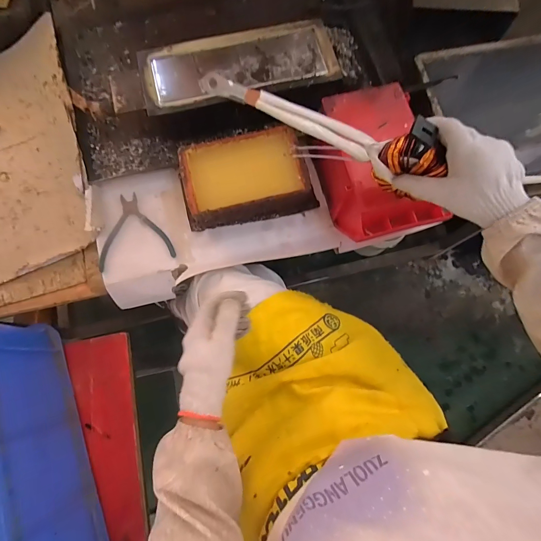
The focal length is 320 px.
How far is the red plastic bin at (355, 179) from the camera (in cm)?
53.7
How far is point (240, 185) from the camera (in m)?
0.53
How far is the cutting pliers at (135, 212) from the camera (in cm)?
57.2
